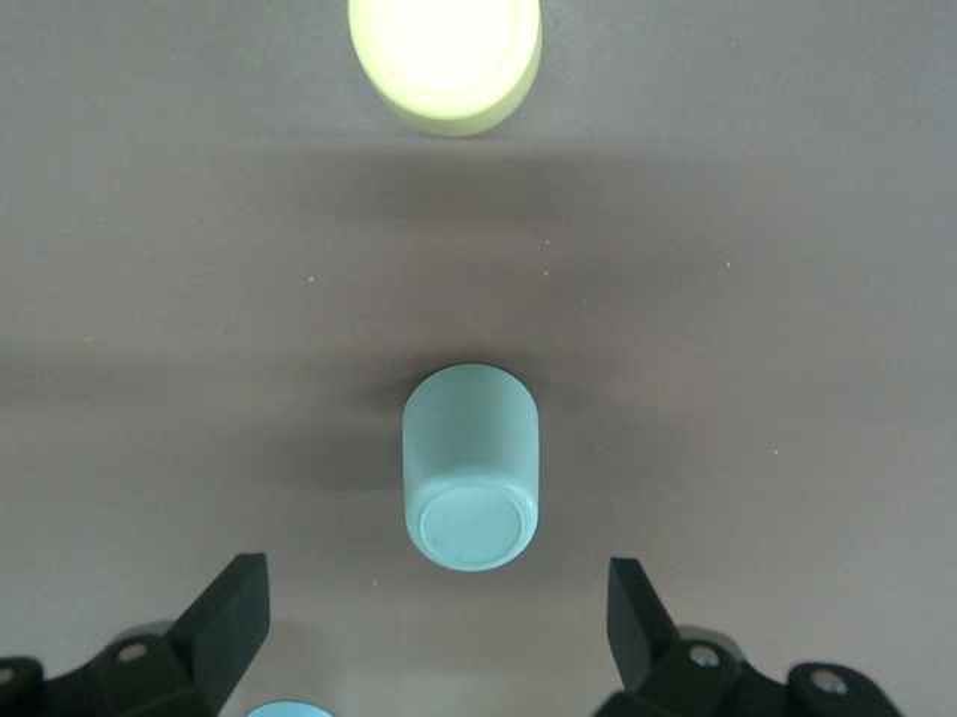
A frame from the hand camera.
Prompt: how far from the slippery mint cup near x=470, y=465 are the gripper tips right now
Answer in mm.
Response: approximately 76 mm

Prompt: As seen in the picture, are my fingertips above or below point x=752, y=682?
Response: above

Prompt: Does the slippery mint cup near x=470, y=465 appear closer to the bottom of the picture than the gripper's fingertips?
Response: no

